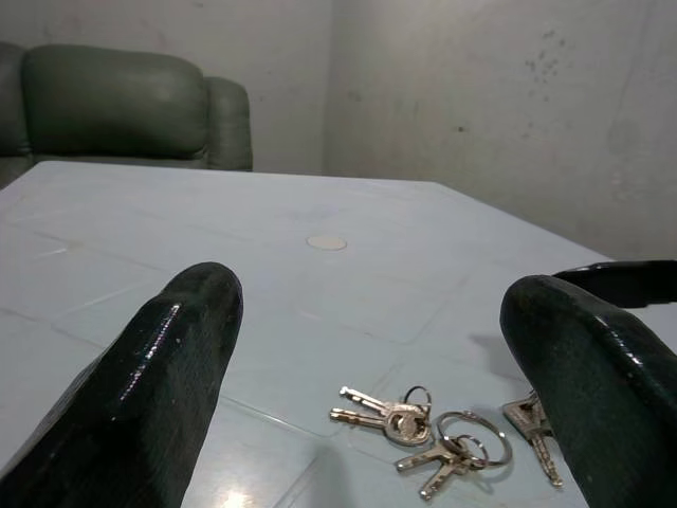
**Which is the closer of the two, the surface at x=327, y=233 or the surface at x=458, y=272? Answer in a sentence.**
Between the surface at x=327, y=233 and the surface at x=458, y=272, the one that comes first in depth is the surface at x=458, y=272.

**How far off is the surface at x=220, y=471 from whoever took this picture (millimetres)? Answer in a sentence.**
Seen from the camera, the surface at x=220, y=471 lies at a depth of 197 mm.

**How far into the scene is the surface at x=522, y=431, counting from the camera (millimetres)? Answer in a sentence.**
From the viewpoint of this photo, the surface at x=522, y=431 is 241 mm away.

**Tell me how far it is between the surface at x=327, y=233 and the surface at x=20, y=370. In millimetres, please. Answer in a sentence.**
Taking depth into account, the surface at x=327, y=233 and the surface at x=20, y=370 are 348 mm apart.

**Between the surface at x=220, y=471 and the surface at x=570, y=86, how far is it (millimetres)? Answer in a sentence.**
The vector from the surface at x=570, y=86 to the surface at x=220, y=471 has a length of 856 mm.

**how far apart the surface at x=458, y=272 and the surface at x=522, y=431
In millimetres, please. Answer in a sentence.**
The real-world distance between the surface at x=458, y=272 and the surface at x=522, y=431 is approximately 236 mm.

